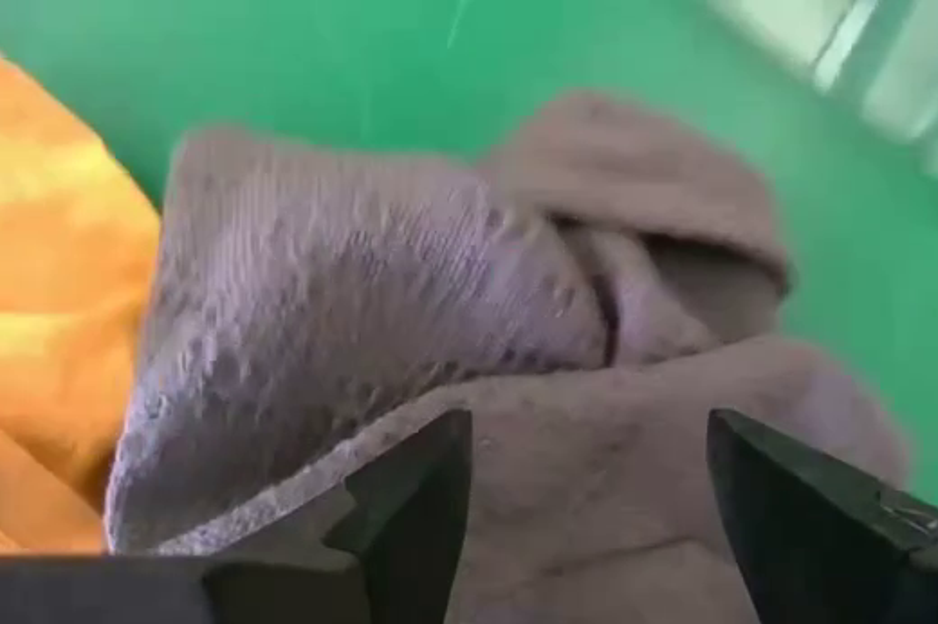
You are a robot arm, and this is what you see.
1. How much reach is still needed along the approach axis to get level with the yellow towel near column 55, row 213?
1) 0.017 m
2) 0.062 m
3) 0.032 m
2
2. How far must the end effector travel sideways and vertically to aim directly at the yellow towel near column 55, row 213?
1) 0.143 m to the left, 0.032 m down
2) 0.143 m to the right, 0.032 m down
3) 0.143 m to the right, 0.032 m up
4) 0.143 m to the left, 0.032 m up
4
